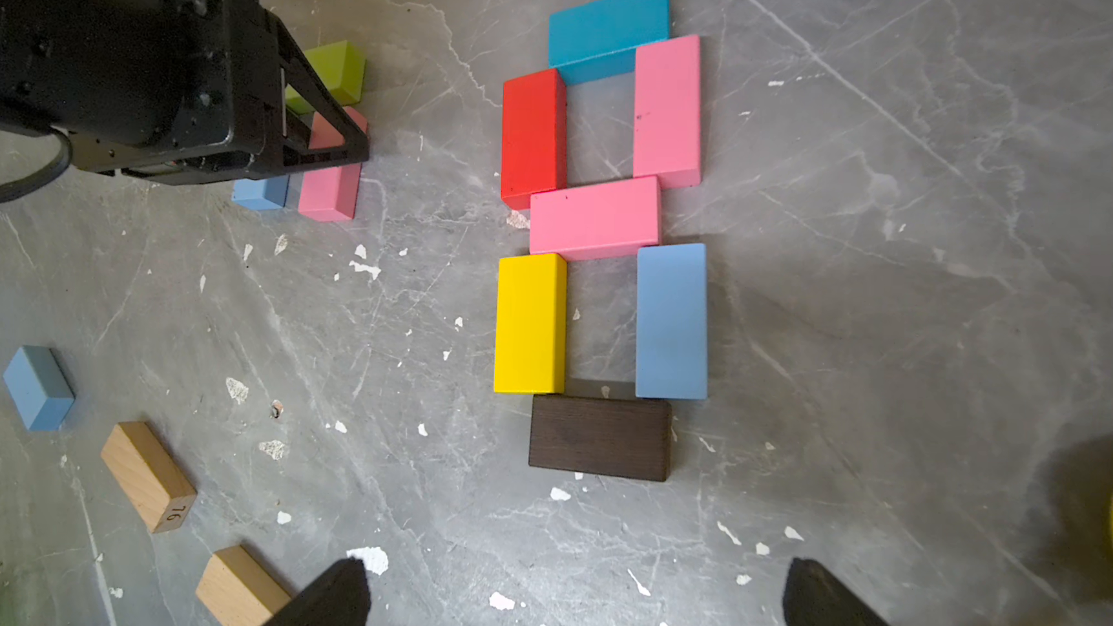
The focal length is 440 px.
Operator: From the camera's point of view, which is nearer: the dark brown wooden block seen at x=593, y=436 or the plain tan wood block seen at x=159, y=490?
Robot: The dark brown wooden block is closer to the camera.
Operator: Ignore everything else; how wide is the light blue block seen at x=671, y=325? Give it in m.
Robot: Probably around 0.028 m.
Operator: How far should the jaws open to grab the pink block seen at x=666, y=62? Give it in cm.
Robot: I'd put it at 2.8 cm.
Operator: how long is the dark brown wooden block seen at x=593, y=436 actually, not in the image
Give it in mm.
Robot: I'd say 59 mm.
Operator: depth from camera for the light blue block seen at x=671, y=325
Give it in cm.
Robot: Estimated at 17.9 cm.
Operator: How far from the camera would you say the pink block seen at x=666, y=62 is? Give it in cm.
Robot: Around 19.6 cm.
